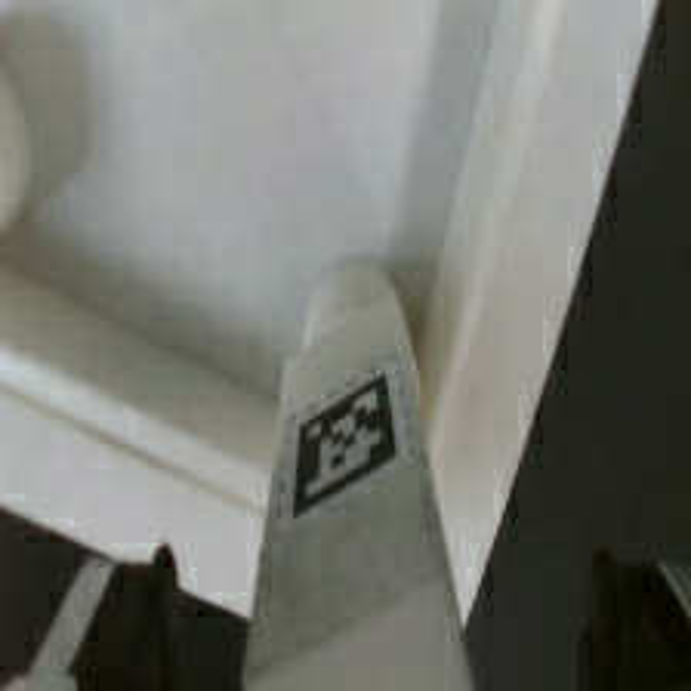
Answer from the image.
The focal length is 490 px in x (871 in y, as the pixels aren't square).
Operator: Figure out the depth difference between the spot at pixel <152, 396> and the closer tagged leg at <359, 464>
Measure in centimetres. Answer in a sentence.
Robot: Seen from the camera, the spot at pixel <152, 396> lies further off than the tagged leg at <359, 464> by about 4.7 centimeters.
Operator: Which of the two, the spot at pixel <569, 174> or the spot at pixel <254, 310>, is further from the camera? Answer in a sentence.
Robot: Of the spot at pixel <569, 174> and the spot at pixel <254, 310>, the one with the larger depth is the spot at pixel <254, 310>.
Operator: What's the camera's distance to the spot at pixel <32, 41>, in centimetres? Answer in a sentence.
Robot: The distance from the camera to the spot at pixel <32, 41> is 13.4 centimeters.
Operator: Report the point-to-point distance between the tagged leg at <359, 464> and the spot at pixel <254, 310>. Measure in centimetres. Answer in a sentence.
Robot: Measured in 3D, the distance from the tagged leg at <359, 464> to the spot at pixel <254, 310> is 7.3 centimeters.
Operator: Along the viewing direction, how far away is the spot at pixel <10, 624>, in centimetres? Answer in a sentence.
Robot: The distance between the lens and the spot at pixel <10, 624> is 17.6 centimeters.
